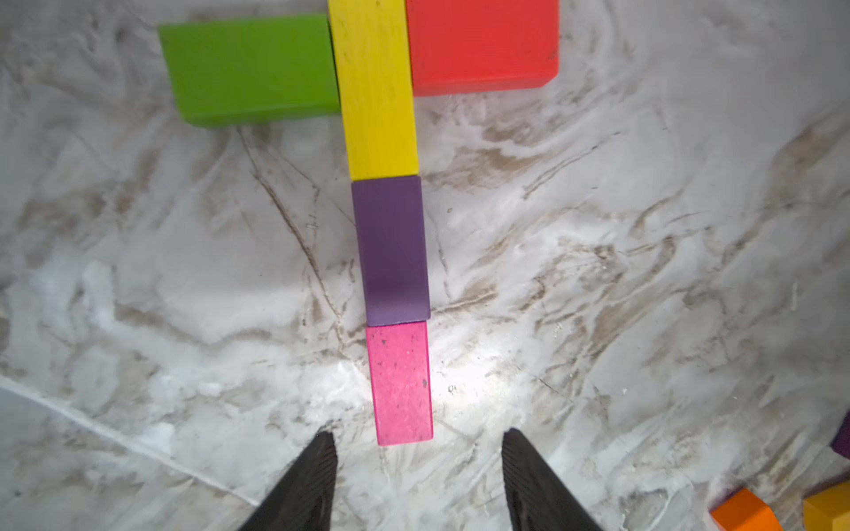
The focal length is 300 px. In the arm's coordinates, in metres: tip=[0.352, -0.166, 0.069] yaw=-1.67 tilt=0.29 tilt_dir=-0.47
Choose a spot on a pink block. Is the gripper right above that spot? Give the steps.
Pink block: at (401, 383)
Where the gripper would land: (408, 365)
Error right in the image ~ -0.003 m
Error up in the image ~ -0.008 m
Image right, in the arm's axes = (cos(yaw), sin(yaw)) = (cos(-1.67), sin(-1.67)) = (-0.099, -0.995)
Image up, in the arm's axes = (-sin(yaw), cos(yaw)) = (0.995, -0.099)
Move = error right * image right + error up * image up = -0.003 * (-0.099, -0.995) + (-0.008) * (0.995, -0.099) = (-0.008, 0.004) m
Goal = tip + move = (0.352, -0.166) + (-0.008, 0.004) = (0.344, -0.162) m
Distance to move = sqrt((-0.008)**2 + 0.004**2) = 0.009 m
Lined up (within 0.02 m)? 0.009 < 0.02, so yes
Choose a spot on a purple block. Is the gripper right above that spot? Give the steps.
Purple block: at (393, 250)
Where the gripper would land: (408, 365)
Error right in the image ~ -0.006 m
Error up in the image ~ 0.053 m
Image right, in the arm's axes = (cos(yaw), sin(yaw)) = (cos(-1.67), sin(-1.67)) = (-0.099, -0.995)
Image up, in the arm's axes = (-sin(yaw), cos(yaw)) = (0.995, -0.099)
Move = error right * image right + error up * image up = -0.006 * (-0.099, -0.995) + 0.053 * (0.995, -0.099) = (0.053, 0.001) m
Goal = tip + move = (0.352, -0.166) + (0.053, 0.001) = (0.405, -0.165) m
Distance to move = sqrt(0.053**2 + 0.001**2) = 0.053 m
Lined up (within 0.02 m)? 0.053 >= 0.02, so no
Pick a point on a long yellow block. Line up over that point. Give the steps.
Long yellow block: at (374, 87)
Where the gripper would land: (408, 365)
Error right in the image ~ -0.012 m
Error up in the image ~ 0.113 m
Image right, in the arm's axes = (cos(yaw), sin(yaw)) = (cos(-1.67), sin(-1.67)) = (-0.099, -0.995)
Image up, in the arm's axes = (-sin(yaw), cos(yaw)) = (0.995, -0.099)
Move = error right * image right + error up * image up = -0.012 * (-0.099, -0.995) + 0.113 * (0.995, -0.099) = (0.114, 0.001) m
Goal = tip + move = (0.352, -0.166) + (0.114, 0.001) = (0.466, -0.165) m
Distance to move = sqrt(0.114**2 + 0.001**2) = 0.114 m
Already lined up (within 0.02 m)? 0.114 >= 0.02, so no
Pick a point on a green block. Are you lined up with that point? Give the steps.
Green block: at (251, 69)
Where the gripper would land: (408, 365)
Error right in the image ~ -0.059 m
Error up in the image ~ 0.118 m
Image right, in the arm's axes = (cos(yaw), sin(yaw)) = (cos(-1.67), sin(-1.67)) = (-0.099, -0.995)
Image up, in the arm's axes = (-sin(yaw), cos(yaw)) = (0.995, -0.099)
Move = error right * image right + error up * image up = -0.059 * (-0.099, -0.995) + 0.118 * (0.995, -0.099) = (0.123, 0.047) m
Goal = tip + move = (0.352, -0.166) + (0.123, 0.047) = (0.475, -0.119) m
Distance to move = sqrt(0.123**2 + 0.047**2) = 0.132 m
Lined up (within 0.02 m)? 0.132 >= 0.02, so no
